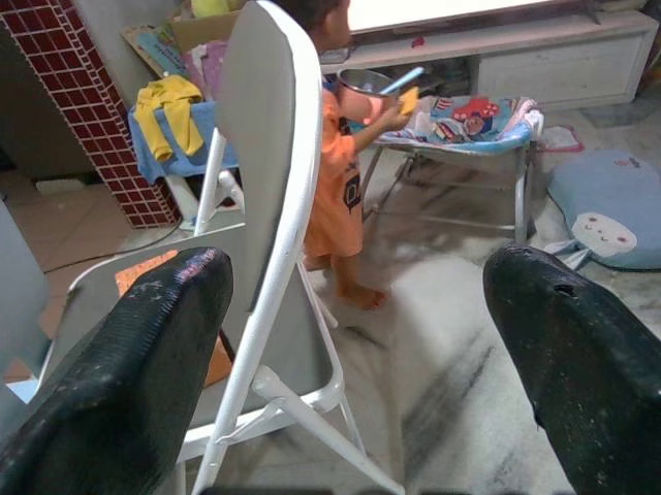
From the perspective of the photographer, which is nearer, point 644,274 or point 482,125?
point 644,274

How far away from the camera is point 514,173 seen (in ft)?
3.339

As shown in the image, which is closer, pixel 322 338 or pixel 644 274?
pixel 322 338

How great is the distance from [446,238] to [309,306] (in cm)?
71.3

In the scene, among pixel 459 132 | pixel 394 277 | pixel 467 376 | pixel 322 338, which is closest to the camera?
pixel 322 338

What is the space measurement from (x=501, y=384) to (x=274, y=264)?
715mm

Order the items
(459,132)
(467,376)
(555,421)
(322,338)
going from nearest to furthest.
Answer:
(555,421), (322,338), (467,376), (459,132)

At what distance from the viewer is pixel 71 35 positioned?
1.062 meters

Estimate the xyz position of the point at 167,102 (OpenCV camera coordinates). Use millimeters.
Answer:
(-466, -410, 1179)

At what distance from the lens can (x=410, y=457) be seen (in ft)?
2.599

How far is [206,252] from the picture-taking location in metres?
0.094

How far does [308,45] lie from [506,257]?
0.315m

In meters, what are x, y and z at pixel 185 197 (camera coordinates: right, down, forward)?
(-0.501, -0.171, 1.423)

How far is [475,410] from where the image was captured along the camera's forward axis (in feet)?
2.738

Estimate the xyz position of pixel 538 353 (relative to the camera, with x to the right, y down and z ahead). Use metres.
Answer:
(0.040, 0.020, 0.080)

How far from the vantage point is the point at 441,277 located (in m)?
1.097

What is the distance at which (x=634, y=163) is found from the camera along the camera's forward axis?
1.190 meters

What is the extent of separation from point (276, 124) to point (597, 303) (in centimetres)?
30.9

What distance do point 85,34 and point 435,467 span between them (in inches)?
52.61

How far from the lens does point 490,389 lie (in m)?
0.861

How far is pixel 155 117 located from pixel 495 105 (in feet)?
3.401

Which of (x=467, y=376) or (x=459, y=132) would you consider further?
(x=459, y=132)

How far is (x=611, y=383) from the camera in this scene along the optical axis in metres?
0.061
